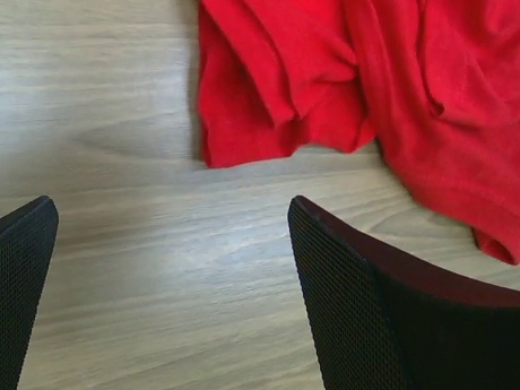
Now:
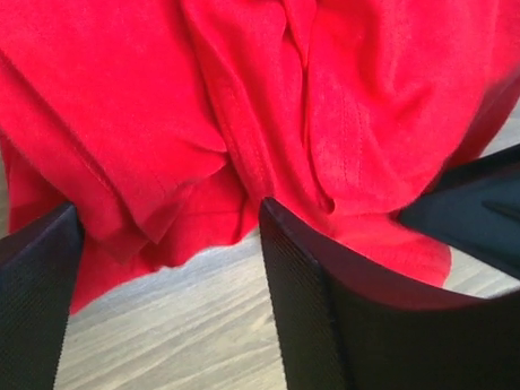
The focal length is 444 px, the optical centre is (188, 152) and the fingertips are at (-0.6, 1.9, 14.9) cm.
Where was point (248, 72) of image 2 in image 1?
[379, 3]
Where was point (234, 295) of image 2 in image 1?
[346, 198]
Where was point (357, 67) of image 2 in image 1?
[466, 11]
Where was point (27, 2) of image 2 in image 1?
out of view
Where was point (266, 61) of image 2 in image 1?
out of view
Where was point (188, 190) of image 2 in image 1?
[324, 88]
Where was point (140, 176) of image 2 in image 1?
[298, 56]
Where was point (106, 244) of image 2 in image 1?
[266, 105]
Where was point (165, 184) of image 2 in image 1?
[313, 68]
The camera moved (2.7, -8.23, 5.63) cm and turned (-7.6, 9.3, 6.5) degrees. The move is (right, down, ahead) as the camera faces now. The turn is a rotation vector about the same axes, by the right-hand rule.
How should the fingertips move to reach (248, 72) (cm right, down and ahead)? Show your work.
In image 1: (379, 3)
Lens distortion: small
Corrected for the turn = (379, 3) rotated by (7.6, -9.3, -6.5) degrees = (286, -73)
Disparity in y = -73 − 72 = -145 px
Pixels from centre = -73 − 152 = -225 px
Depth = (focal length × move down − pixels from centre × move ahead) ÷ disparity = (444 × (-8.23) − (-225) × 5.63) ÷ (-145) = (-3654.12 − (-1266.75)) ÷ (-145) = -2387.37 ÷ (-145) = 16.5 cm
Right of the camera = (x − centre x) × depth ÷ focal length = (248 − 188) × 16.5 ÷ 444 = 2.2 cm
Down from the camera = (y − centre y) × depth ÷ focal length = (72 − 152) × 16.5 ÷ 444 = -3.0 cm
Offset = (right, down, depth) − fingertips = (2.2, -3.0, 16.5) − (-0.6, 1.9, 14.9) = (2.8, -4.9, 1.6) cm
If I closed now, would that point be between the fingertips? no
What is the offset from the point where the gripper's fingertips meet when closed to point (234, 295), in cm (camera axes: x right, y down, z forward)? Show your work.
In image 1: (346, 198)
Lens distortion: small
Corrected for the turn = (346, 198) rotated by (7.6, -9.3, -6.5) degrees = (269, 125)
Disparity in y = 125 − 295 = -170 px
Pixels from centre = 125 − 152 = -27 px
Depth = (focal length × move down − pixels from centre × move ahead) ÷ disparity = (444 × (-8.23) − (-27) × 5.63) ÷ (-170) = (-3654.12 − (-152.01)) ÷ (-170) = -3502.11 ÷ (-170) = 20.6 cm
Right of the camera = (x − centre x) × depth ÷ focal length = (234 − 188) × 20.6 ÷ 444 = 2.1 cm
Down from the camera = (y − centre y) × depth ÷ focal length = (295 − 152) × 20.6 ÷ 444 = 6.6 cm
Offset = (right, down, depth) − fingertips = (2.1, 6.6, 20.6) − (-0.6, 1.9, 14.9) = (2.7, 4.7, 5.7) cm
If I closed now, would that point be between the fingertips? no
